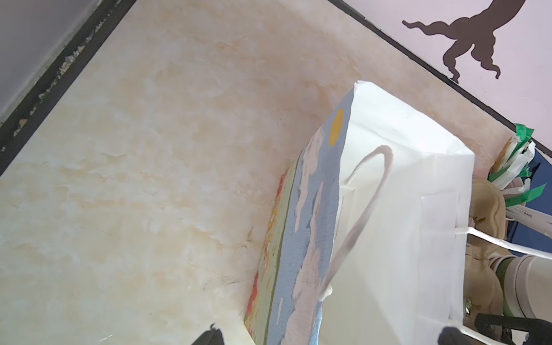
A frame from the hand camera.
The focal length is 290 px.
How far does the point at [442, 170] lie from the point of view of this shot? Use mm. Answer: Looks like 238mm.
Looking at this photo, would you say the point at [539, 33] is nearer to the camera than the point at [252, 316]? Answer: No
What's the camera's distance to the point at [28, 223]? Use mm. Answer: I'd estimate 389mm.
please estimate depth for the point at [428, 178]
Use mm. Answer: It's roughly 254mm from the lens.
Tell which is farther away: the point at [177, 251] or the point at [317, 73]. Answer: That's the point at [317, 73].
